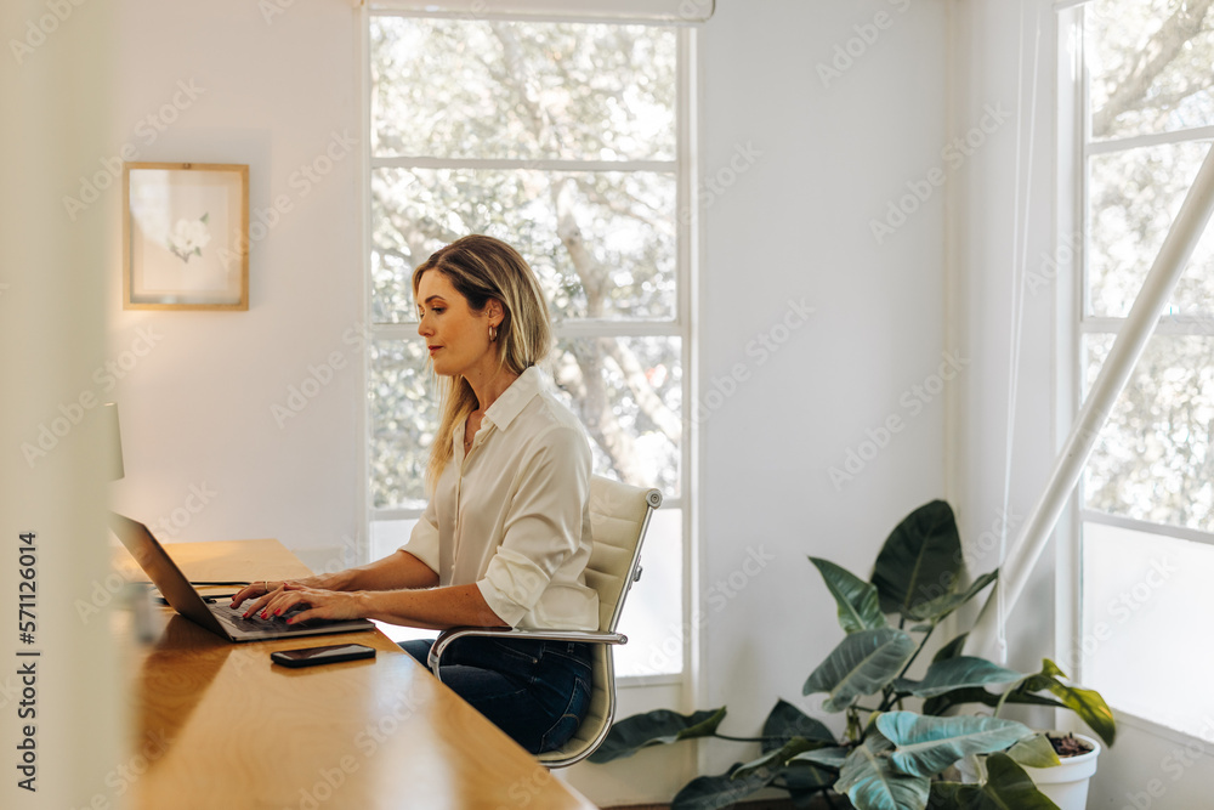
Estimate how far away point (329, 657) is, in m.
1.543
